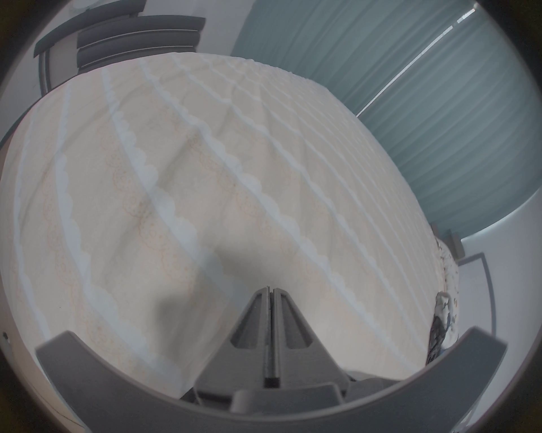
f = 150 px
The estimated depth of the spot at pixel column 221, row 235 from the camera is 11 cm.
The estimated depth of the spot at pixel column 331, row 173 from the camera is 23 cm.
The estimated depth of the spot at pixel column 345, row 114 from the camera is 59 cm.
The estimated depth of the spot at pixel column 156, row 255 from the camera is 8 cm.
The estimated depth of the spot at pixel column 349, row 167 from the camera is 29 cm.
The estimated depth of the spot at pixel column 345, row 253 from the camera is 17 cm.
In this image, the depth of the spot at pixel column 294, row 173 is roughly 18 cm.
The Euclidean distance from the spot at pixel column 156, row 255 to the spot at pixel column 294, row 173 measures 17 cm.
